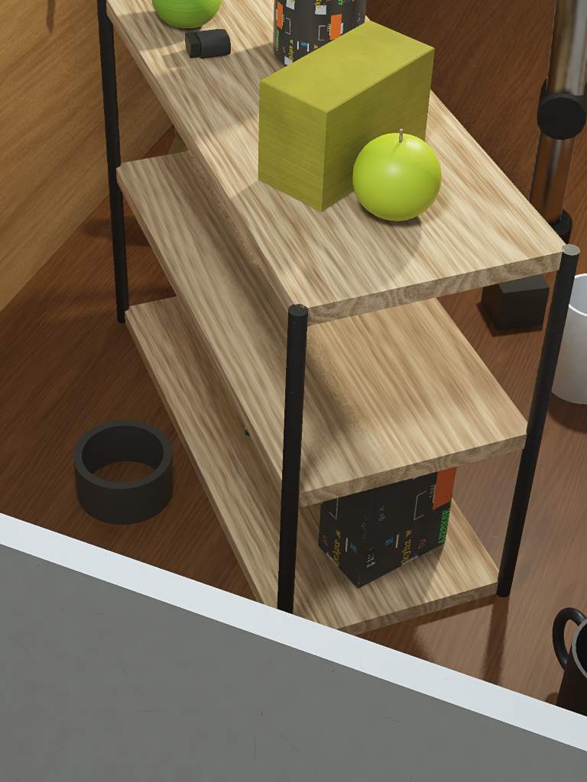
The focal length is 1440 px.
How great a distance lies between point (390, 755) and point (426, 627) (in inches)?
19.29

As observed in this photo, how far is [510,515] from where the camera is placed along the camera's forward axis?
1.230m

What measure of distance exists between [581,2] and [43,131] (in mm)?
621

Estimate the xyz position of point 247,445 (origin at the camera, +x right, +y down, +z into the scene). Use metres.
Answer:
(-0.045, 0.053, 1.406)

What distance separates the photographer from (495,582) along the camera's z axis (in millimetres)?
1287

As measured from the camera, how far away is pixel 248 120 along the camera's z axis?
1.161 m

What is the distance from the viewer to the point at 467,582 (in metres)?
1.285

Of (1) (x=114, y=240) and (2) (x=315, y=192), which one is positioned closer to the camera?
(2) (x=315, y=192)

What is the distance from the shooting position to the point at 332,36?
1.189 m

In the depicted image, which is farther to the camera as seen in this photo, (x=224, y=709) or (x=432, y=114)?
(x=432, y=114)

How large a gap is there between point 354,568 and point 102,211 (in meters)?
0.646

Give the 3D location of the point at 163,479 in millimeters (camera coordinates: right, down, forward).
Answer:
(-120, 83, 1338)

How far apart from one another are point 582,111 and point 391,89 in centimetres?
54.2

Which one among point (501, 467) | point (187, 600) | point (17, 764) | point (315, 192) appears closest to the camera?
point (187, 600)

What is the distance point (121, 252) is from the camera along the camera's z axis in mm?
1500

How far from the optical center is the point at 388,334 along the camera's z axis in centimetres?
125.3

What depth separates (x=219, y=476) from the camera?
4.507 ft
